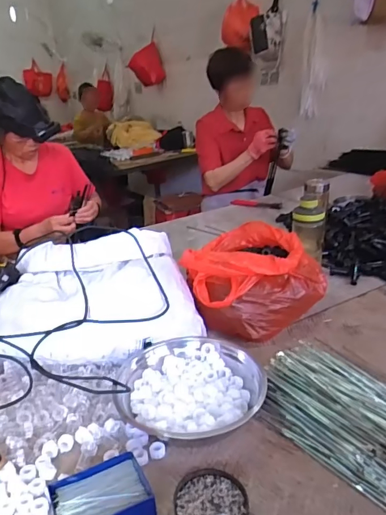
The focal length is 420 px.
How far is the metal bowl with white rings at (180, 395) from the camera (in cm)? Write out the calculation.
Endpoints: (113, 395), (266, 394)
Actual size ≈ 23.5 cm
Size in pixels = √((266 − 113)² + (395 − 394)²) = 153 px
Distance = focal length × actual size ÷ size in pixels = 420 × 23.5 ÷ 153 = 64.5 cm
